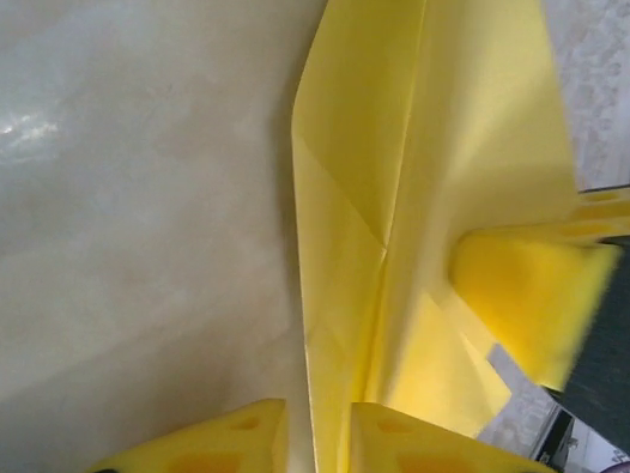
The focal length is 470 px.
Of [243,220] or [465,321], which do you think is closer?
[243,220]

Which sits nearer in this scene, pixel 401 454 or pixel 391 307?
pixel 401 454

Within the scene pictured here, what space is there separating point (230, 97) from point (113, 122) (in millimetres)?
21

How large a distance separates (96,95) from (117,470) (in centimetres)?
5.1

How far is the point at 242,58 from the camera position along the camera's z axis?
0.257 feet

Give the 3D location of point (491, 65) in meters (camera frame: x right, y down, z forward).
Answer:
(0.041, -0.040, 0.111)

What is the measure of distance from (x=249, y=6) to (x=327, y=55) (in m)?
0.02

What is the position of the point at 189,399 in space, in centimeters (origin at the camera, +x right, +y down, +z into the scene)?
(-2.2, 2.9, 8.2)

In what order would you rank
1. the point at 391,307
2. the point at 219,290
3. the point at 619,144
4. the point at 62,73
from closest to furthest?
the point at 62,73, the point at 219,290, the point at 391,307, the point at 619,144

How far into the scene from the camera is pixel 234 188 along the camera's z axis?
8.2 cm

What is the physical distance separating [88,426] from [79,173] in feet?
0.12

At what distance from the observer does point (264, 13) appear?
0.263 feet

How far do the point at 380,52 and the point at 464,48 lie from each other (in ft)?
0.07

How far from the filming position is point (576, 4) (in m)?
0.22

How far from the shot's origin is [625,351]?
0.09 m

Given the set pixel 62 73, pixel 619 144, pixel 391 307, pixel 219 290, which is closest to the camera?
pixel 62 73

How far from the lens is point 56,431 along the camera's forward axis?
0.06 metres

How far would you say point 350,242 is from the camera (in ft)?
0.34

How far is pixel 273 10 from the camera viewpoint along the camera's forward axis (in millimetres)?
82

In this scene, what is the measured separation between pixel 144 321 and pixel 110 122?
3.0 cm

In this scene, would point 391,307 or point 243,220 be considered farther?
point 391,307

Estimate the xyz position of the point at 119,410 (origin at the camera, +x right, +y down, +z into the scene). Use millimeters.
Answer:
(-30, 27, 71)

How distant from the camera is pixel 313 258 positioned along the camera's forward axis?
0.320 feet
